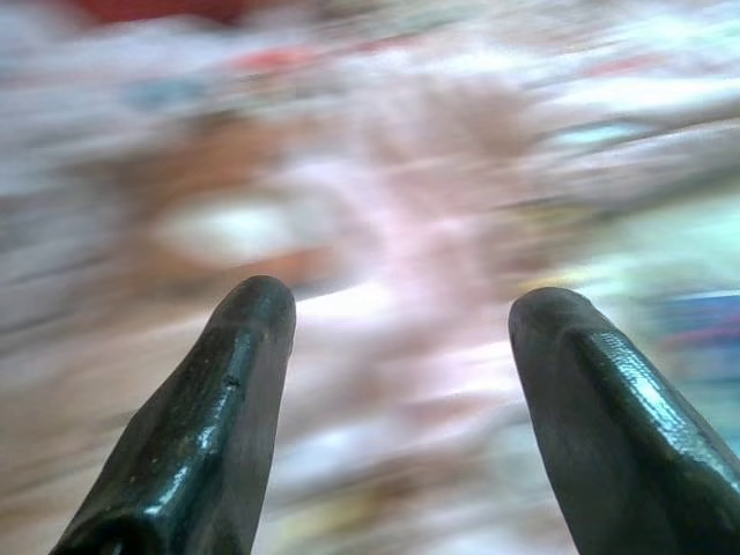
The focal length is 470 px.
Input: What's the depth to the spot at (339, 192)? (Unit: cm) No need to be exact.
Output: Approximately 26 cm.
Input: Which is closer: the spot at (435, 68), the spot at (540, 368)?
Output: The spot at (540, 368).
Input: Tell me how far into the scene the spot at (579, 367) sits, measured from the camera. (Unit: cm) No need to be exact.
Output: Approximately 7 cm.
Input: Which is nearest the camera out of the spot at (637, 444) and the spot at (486, 282)?
Output: The spot at (637, 444).
Input: Quick check: how far is the spot at (339, 192) from the spot at (378, 512)? (Unit: cm) No need to be exact.
Output: Approximately 16 cm.
